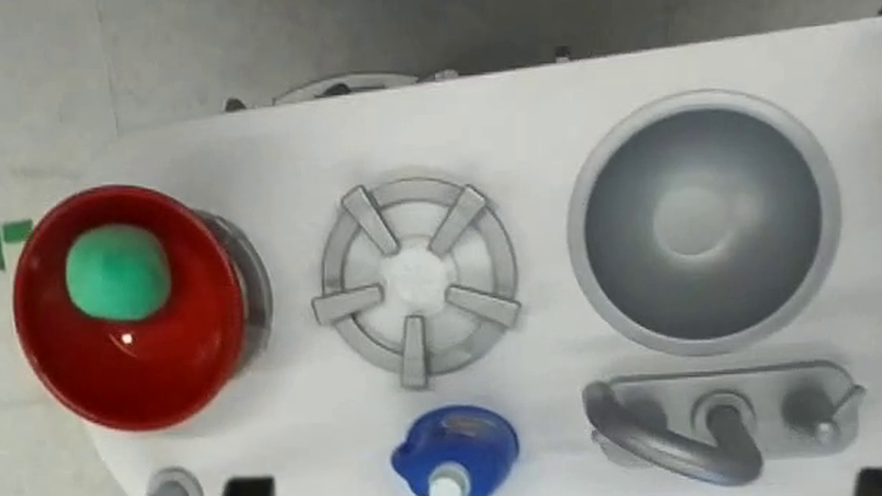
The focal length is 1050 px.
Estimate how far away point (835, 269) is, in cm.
64.3
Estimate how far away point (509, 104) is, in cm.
66.7
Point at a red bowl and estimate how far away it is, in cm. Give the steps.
Position in the image: (138, 371)
Endpoints: (72, 196), (183, 418)
Span in the image = √((183 − 72)² + (418 − 196)²) = 248 px
True span ≈ 15.9 cm
Distance = focal length × true span / span in the image = 1050 × 15.9 / 248 = 67.3 cm
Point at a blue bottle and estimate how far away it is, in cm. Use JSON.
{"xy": [457, 450], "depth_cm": 62.6}
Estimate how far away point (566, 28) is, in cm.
105.8
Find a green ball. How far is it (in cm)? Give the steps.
Position in the image: (119, 282)
Endpoints: (65, 273), (168, 273)
Span in the image = 168 − 65 = 103 px
True span ≈ 6.5 cm
Distance = focal length × true span / span in the image = 1050 × 6.5 / 103 = 66.3 cm
